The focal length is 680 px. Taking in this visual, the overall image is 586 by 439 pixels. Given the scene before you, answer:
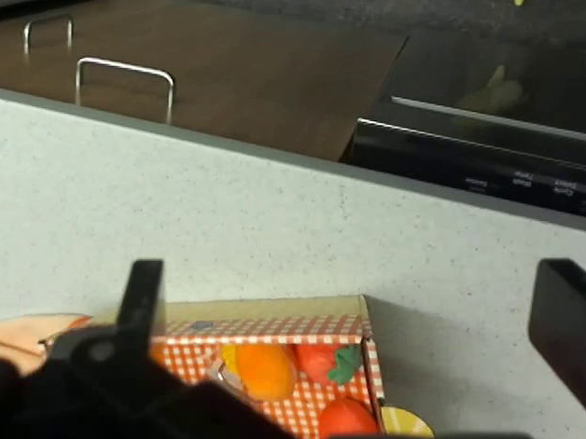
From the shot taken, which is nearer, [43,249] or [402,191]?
[402,191]

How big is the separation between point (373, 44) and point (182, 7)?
1.158 feet

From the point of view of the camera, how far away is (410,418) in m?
0.46

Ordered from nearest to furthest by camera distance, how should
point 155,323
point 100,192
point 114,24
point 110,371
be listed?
1. point 110,371
2. point 155,323
3. point 100,192
4. point 114,24

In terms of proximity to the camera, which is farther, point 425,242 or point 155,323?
point 425,242

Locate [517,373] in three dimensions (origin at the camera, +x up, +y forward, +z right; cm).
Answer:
(-11.8, 55.4, 17.0)

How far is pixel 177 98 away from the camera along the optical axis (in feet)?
2.24

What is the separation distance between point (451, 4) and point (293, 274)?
0.88m

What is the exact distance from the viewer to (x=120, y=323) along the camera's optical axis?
12.4cm

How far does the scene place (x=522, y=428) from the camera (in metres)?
0.57

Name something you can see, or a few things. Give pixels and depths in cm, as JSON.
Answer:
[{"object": "green leaf", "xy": [345, 364], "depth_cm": 52.5}, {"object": "basket", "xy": [281, 326], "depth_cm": 49.1}]

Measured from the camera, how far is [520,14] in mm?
1259

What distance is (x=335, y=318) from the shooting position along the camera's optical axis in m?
0.50

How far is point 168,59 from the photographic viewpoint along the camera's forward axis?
83.3cm

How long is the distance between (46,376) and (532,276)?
0.46m

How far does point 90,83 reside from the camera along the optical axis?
2.247 ft

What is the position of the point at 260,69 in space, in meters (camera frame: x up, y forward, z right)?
(0.189, 0.857, -0.041)

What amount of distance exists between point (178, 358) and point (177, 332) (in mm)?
105
